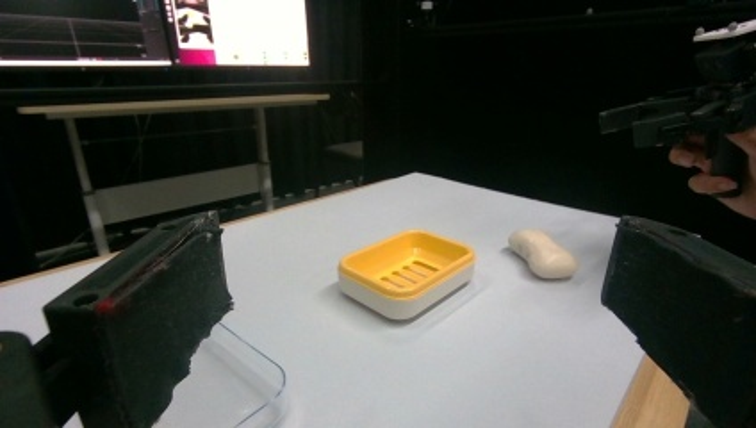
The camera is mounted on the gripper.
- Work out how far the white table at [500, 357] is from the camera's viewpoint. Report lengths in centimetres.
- Approx. 30.2 centimetres
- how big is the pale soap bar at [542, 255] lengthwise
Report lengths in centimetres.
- Approx. 8.5 centimetres
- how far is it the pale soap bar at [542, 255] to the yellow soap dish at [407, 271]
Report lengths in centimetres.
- Approx. 14.7 centimetres
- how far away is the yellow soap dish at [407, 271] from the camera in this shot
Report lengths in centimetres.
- Approx. 41.4 centimetres
